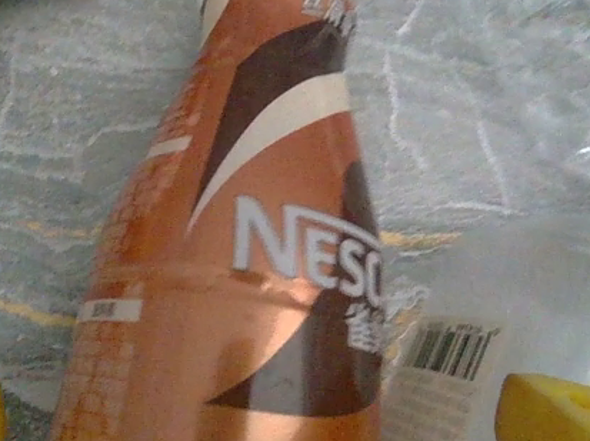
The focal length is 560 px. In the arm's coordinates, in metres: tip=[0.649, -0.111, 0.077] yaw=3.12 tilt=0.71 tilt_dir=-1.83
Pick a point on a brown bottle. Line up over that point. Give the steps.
Brown bottle: at (233, 286)
Going straight down, the gripper lands at: (247, 409)
Error right in the picture ≈ -0.005 m
Error up in the picture ≈ 0.019 m
Picture right, in the arm's axes = (cos(yaw), sin(yaw)) = (cos(3.12), sin(3.12)) = (-1.000, 0.022)
Picture up, in the arm's axes = (-sin(yaw), cos(yaw)) = (-0.022, -1.000)
Move = error right · picture right + error up · picture up = -0.005 · (-1.000, 0.022) + 0.019 · (-0.022, -1.000) = (0.005, -0.019) m
Goal = tip + move = (0.649, -0.111) + (0.005, -0.019) = (0.654, -0.130) m
Length of the move = √(0.005² + (-0.019)²) = 0.01965 m
Already lined up (within 0.02 m)? 0.01965 < 0.02, so yes
